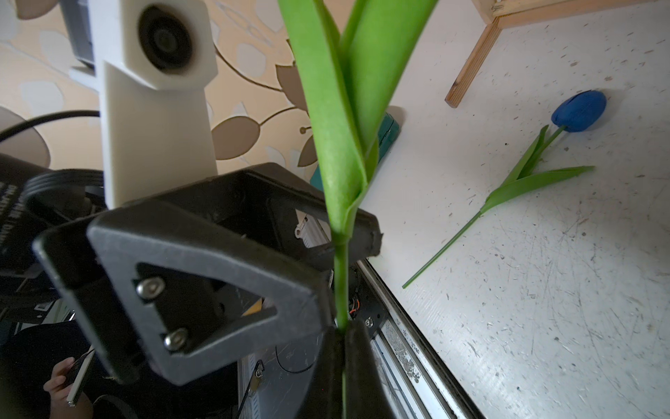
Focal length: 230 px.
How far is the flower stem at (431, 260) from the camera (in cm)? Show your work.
Physical size ≈ 15.6 cm
Edge pixels: (403, 288), (481, 212)
Size in pixels = √((481 − 403)² + (288 − 212)²) = 109 px
Distance = focal length × physical size ÷ size in pixels = 230 × 15.6 ÷ 109 = 32.9 cm
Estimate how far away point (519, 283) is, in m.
0.262
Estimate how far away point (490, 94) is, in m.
0.359
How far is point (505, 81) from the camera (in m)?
0.346
